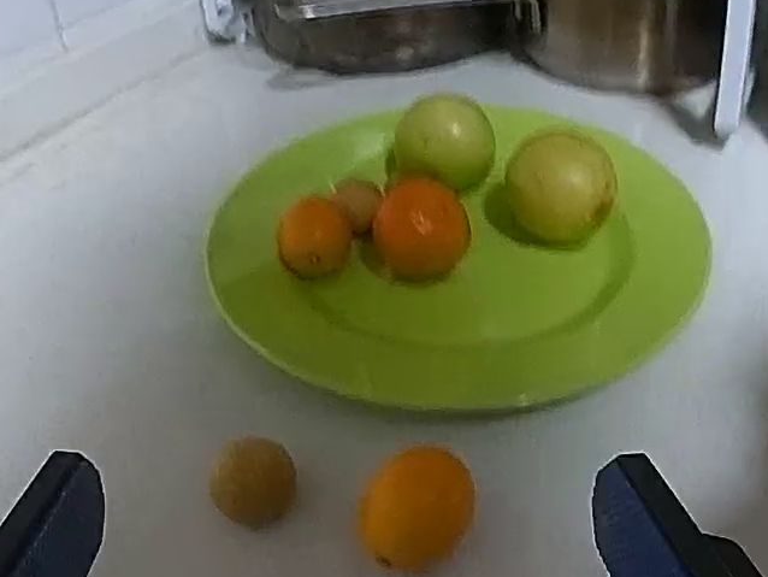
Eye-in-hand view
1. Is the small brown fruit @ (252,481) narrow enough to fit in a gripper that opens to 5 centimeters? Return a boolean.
true
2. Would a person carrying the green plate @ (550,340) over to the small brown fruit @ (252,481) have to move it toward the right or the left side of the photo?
left
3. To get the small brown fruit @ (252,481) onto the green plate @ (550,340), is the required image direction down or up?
up
